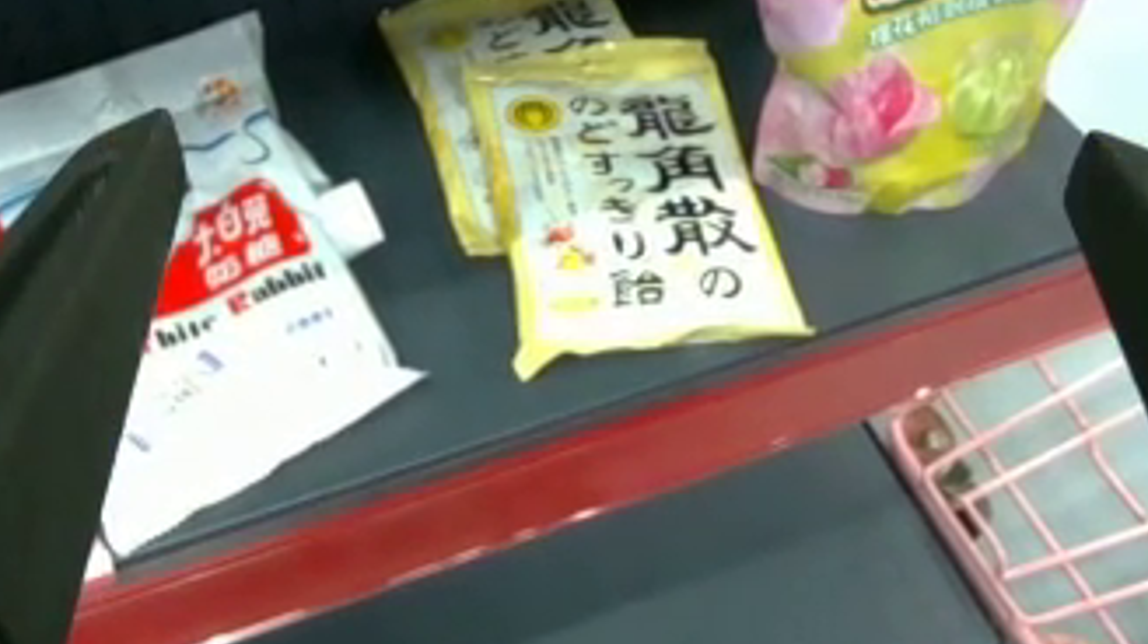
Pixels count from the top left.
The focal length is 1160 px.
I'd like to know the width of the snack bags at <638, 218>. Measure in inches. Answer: approximately 4.8 in
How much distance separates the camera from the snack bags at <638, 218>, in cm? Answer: approximately 52.8 cm
